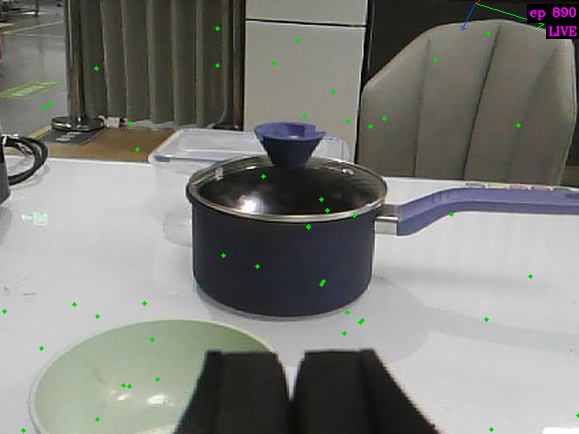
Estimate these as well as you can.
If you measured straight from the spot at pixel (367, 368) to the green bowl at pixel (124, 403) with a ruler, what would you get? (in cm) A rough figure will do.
36

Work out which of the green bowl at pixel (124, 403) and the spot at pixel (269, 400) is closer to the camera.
spot at pixel (269, 400)

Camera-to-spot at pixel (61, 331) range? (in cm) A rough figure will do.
52

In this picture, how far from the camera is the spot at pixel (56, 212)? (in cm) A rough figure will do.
75

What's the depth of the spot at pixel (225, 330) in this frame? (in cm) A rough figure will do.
42

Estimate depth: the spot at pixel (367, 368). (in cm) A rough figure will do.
11

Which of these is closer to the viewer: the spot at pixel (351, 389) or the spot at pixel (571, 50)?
spot at pixel (351, 389)

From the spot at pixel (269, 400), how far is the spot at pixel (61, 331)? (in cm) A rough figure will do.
46

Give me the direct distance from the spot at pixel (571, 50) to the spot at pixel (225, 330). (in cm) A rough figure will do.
130

